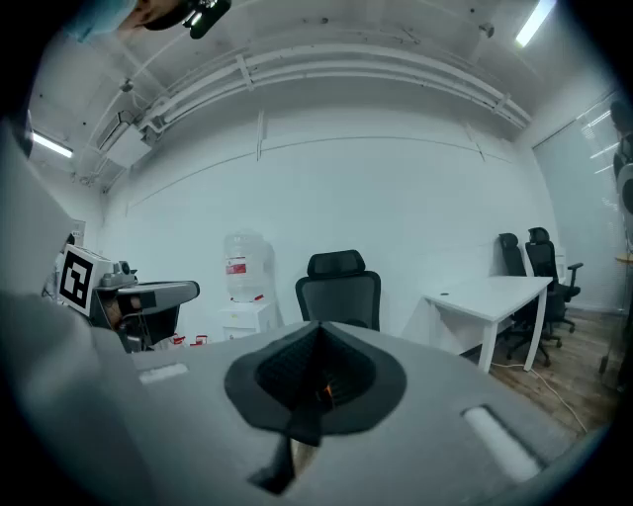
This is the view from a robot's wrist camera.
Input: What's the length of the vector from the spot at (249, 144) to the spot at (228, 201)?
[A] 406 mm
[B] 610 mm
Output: [B]
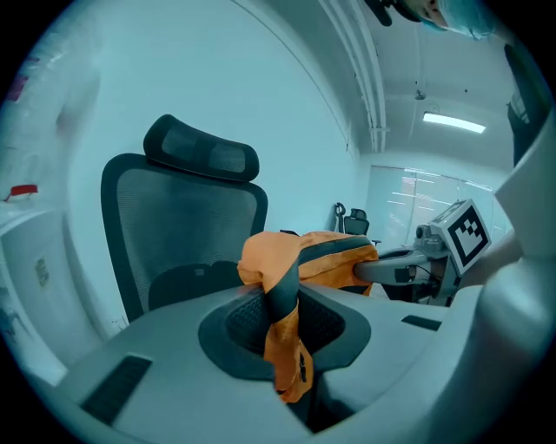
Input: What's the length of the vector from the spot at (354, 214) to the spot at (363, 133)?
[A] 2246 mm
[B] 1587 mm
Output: [A]
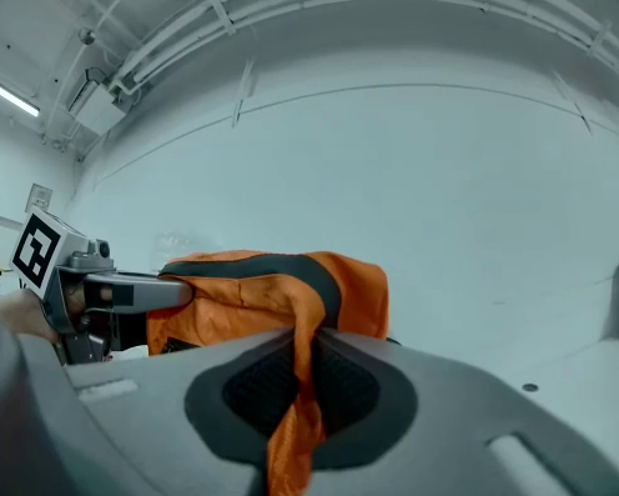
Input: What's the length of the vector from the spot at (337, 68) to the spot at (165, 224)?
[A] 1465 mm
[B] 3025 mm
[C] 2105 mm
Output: [A]
